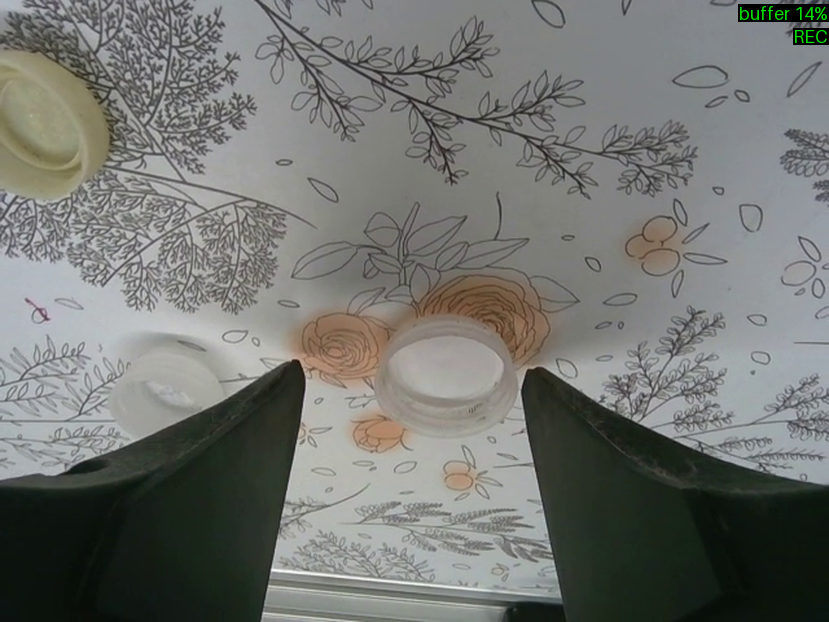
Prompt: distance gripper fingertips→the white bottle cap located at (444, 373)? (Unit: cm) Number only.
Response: 1.4

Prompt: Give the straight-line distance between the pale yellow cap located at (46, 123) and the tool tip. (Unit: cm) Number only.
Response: 11.0

